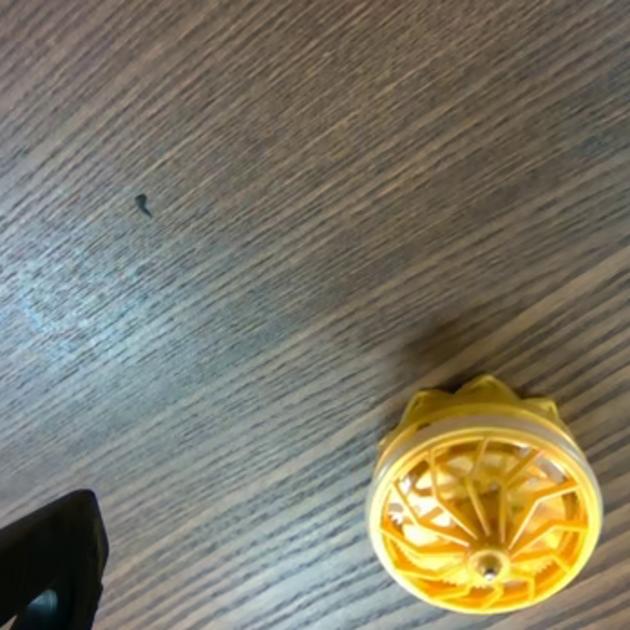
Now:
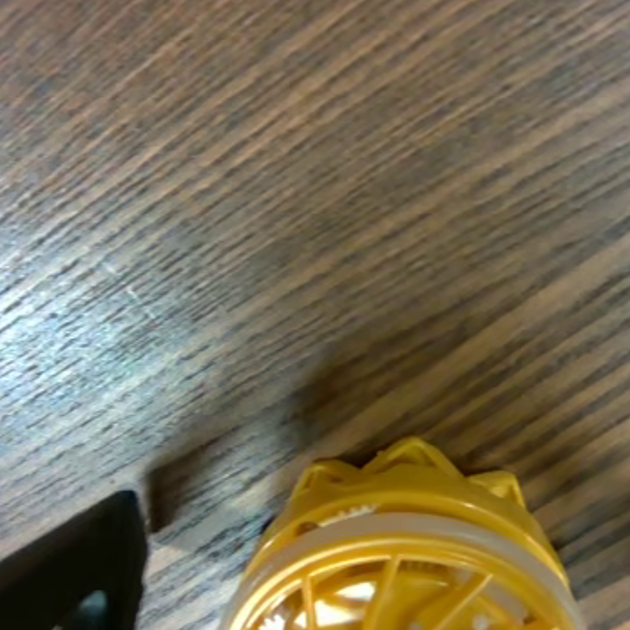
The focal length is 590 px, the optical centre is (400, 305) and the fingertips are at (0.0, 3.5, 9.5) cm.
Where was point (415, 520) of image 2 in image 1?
[493, 418]
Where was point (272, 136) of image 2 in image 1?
[405, 179]
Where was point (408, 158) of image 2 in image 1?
[491, 194]
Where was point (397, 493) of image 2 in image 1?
[481, 404]
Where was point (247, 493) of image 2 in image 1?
[371, 412]
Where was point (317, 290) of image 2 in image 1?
[428, 277]
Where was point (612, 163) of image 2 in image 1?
[623, 199]
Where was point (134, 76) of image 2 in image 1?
[319, 140]
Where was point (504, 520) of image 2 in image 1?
[548, 421]
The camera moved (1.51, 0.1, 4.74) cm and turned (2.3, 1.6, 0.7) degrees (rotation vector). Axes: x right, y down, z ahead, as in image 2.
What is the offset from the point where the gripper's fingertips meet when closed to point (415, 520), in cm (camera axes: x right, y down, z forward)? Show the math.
In image 1: (493, 418)
Lens distortion: small
Corrected for the turn = (493, 418) rotated by (-2.3, -1.6, -0.7) degrees = (478, 441)
Parallax in y = 441 - 520 = -79 px
Pixels from centre = 441 - 305 = 136 px
Depth = (focal length · move down - pixels from centre · move ahead) / parallax = (590 · 0.1 - 136 · 4.74) / (-79) = (59 - 644.64) / (-79) = -585.64 / (-79) = 7.4 cm
Right of the camera = (x - centre x) · depth / focal length = (415 - 400) · 7.4 / 590 = 0.2 cm
Down from the camera = (y - centre y) · depth / focal length = (520 - 305) · 7.4 / 590 = 2.7 cm
From the fingertips = (right, down, depth) - fingertips = (0.2, 2.7, 7.4) - (0.0, 3.5, 9.5) = (0.2, -0.8, -2.1) cm
Would closing now pinch that exact spot? maybe
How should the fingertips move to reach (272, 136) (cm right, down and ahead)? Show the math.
In image 1: (405, 179)
Lens distortion: small
Corrected for the turn = (405, 179) rotated by (-2.3, -1.6, -0.7) degrees = (387, 204)
Parallax in x = 387 - 272 = 115 px
Pixels from centre = 387 - 400 = -13 px
Depth = (focal length · move right - pixels from centre · move ahead) / parallax = (590 · 1.51 - (-13) · 4.74) / 115 = (890.9 - (-61.62)) / 115 = 952.52 / 115 = 8.3 cm
Right of the camera = (x - centre x) · depth / focal length = (272 - 400) · 8.3 / 590 = -1.8 cm
Down from the camera = (y - centre y) · depth / focal length = (136 - 305) · 8.3 / 590 = -2.4 cm
From the fingertips = (right, down, depth) - fingertips = (-1.8, -2.4, 8.3) - (0.0, 3.5, 9.5) = (-1.8, -5.9, -1.2) cm
Would closing now pinch that exact spot? no
